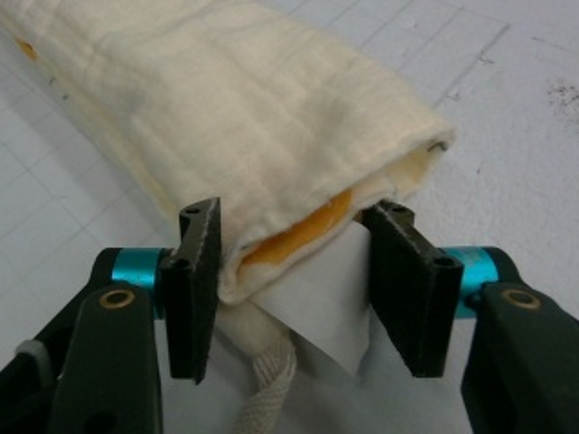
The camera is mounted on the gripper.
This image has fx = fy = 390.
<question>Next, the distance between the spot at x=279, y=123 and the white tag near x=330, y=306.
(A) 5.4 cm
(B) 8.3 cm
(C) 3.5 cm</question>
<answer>A</answer>
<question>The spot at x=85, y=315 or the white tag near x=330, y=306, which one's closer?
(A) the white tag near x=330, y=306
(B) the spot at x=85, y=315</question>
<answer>B</answer>
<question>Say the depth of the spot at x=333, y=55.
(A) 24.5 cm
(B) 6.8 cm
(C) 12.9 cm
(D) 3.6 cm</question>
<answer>C</answer>
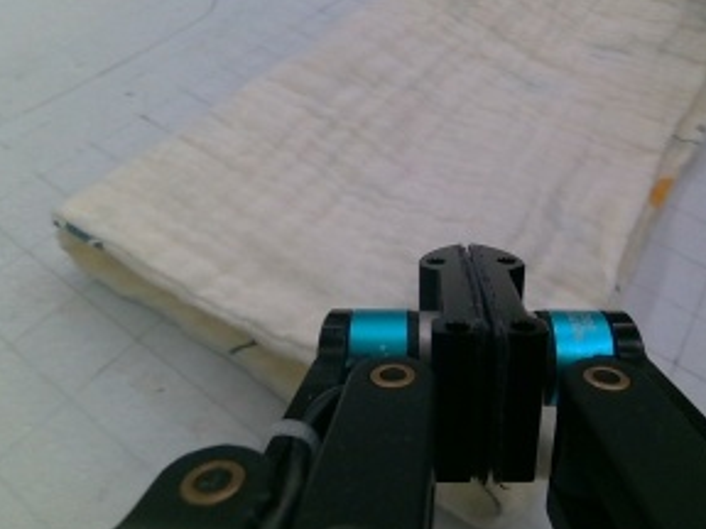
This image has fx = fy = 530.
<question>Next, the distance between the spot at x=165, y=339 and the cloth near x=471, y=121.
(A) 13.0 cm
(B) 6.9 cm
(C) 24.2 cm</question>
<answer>A</answer>
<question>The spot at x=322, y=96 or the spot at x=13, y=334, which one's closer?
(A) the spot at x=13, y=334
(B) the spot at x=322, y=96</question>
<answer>A</answer>
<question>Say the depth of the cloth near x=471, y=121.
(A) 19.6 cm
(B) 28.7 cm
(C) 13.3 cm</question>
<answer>A</answer>
